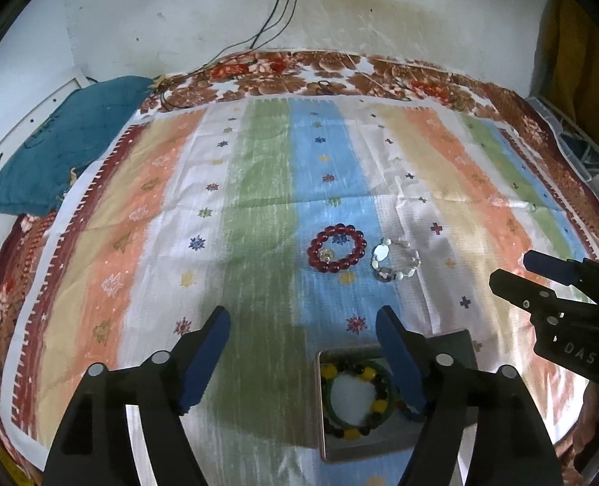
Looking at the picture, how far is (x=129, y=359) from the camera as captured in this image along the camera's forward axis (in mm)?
205

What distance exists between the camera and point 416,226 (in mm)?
315

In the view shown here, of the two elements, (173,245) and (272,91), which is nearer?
(173,245)

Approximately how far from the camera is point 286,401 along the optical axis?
19.4 cm

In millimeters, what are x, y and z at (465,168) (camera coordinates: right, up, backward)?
(351, 161, -416)

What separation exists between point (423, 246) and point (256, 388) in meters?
0.263

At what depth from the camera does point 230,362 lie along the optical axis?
21.3cm

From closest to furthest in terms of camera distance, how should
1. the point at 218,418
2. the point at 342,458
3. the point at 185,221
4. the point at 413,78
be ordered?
1. the point at 342,458
2. the point at 218,418
3. the point at 185,221
4. the point at 413,78

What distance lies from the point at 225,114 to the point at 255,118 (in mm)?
92

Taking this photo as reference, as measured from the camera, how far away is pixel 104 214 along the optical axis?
34.6 cm

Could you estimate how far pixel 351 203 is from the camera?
1.121ft

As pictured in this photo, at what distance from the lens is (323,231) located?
0.318 m

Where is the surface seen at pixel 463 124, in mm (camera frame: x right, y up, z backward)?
(470, 347, -534)

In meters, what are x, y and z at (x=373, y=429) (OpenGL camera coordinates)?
(0.070, -0.176, -0.174)

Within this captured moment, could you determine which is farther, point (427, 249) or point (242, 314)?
point (427, 249)

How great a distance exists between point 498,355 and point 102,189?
2.393ft

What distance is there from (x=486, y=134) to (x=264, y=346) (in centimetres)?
79.4

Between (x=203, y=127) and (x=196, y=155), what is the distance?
119 mm

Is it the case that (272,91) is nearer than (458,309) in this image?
No

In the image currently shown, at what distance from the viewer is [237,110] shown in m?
0.531

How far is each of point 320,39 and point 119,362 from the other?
1010 millimetres

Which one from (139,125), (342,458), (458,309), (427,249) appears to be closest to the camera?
(342,458)

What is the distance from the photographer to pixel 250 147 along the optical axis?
0.429m
